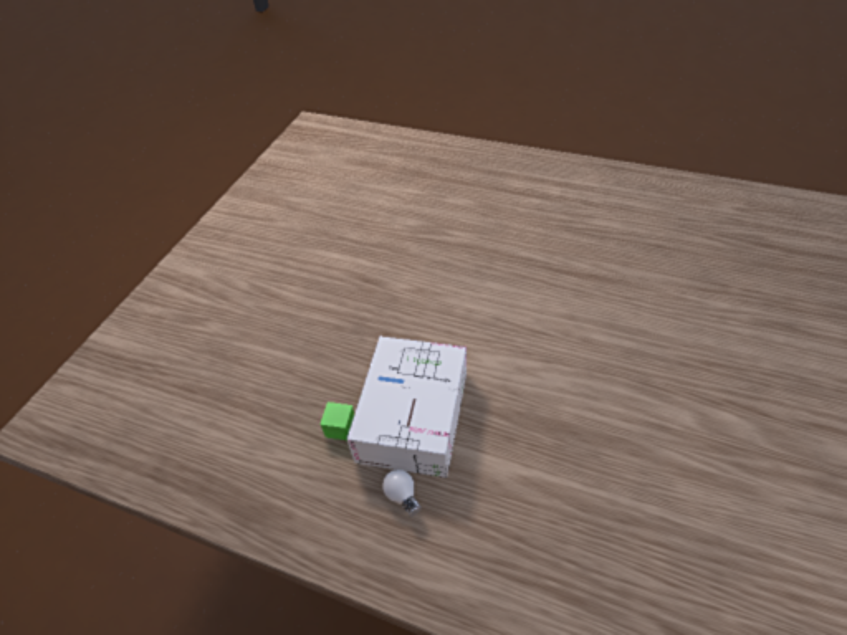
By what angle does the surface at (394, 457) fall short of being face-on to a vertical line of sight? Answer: 90°.
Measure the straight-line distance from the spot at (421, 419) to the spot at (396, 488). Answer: 8.5 cm.
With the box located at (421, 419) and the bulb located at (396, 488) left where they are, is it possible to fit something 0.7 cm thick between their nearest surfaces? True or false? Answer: True.
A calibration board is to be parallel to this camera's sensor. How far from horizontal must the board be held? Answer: 41°.
